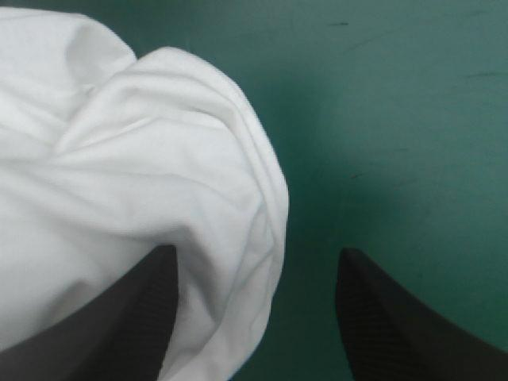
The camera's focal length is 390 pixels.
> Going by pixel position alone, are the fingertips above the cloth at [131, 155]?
no
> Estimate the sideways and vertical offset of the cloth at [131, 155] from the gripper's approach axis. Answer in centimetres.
left: 3.9 centimetres, then up: 3.5 centimetres
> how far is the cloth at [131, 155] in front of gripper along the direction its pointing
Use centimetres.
1.2 centimetres
